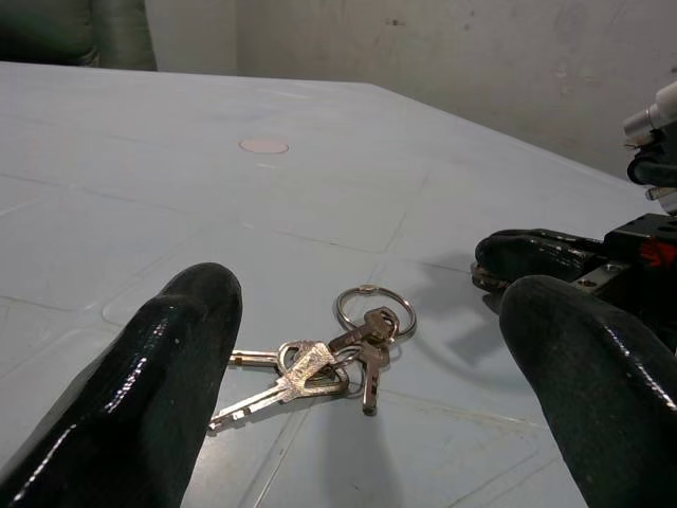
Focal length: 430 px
Depth reading at the spot at <509, 476>? No need to be exact. Answer in a sentence.
Answer: It's 0.16m away.
For this image, is the keys seen at <306, 369> less than 0.11m away from the camera? (Y/N)
Answer: N.
